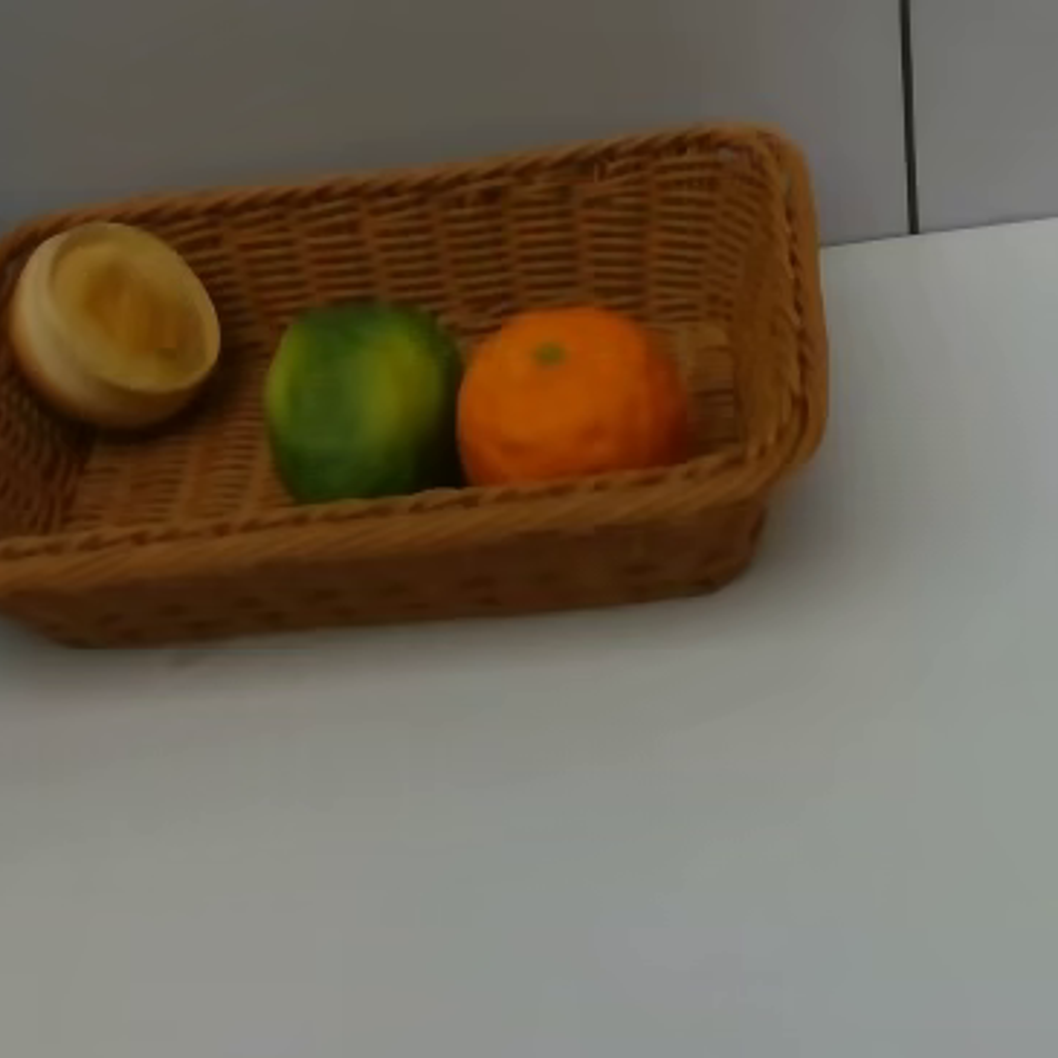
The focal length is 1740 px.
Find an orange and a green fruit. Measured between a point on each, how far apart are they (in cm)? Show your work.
Orange: pixel (575, 392), depth ≈ 52.5 cm
Green fruit: pixel (360, 389), depth ≈ 54.0 cm
Difference in the image plane ≈ 6.7 cm
Depth difference = 54.0 - 52.5 = 1.5 cm
Distance = √(difference in the image plane² + depth difference²) = √(6.7² + 1.5²) = 6.9 cm
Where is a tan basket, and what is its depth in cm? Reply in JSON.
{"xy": [97, 537], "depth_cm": 51.4}
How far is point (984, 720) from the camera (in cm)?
50.5
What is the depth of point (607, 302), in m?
0.653
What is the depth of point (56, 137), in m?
0.649
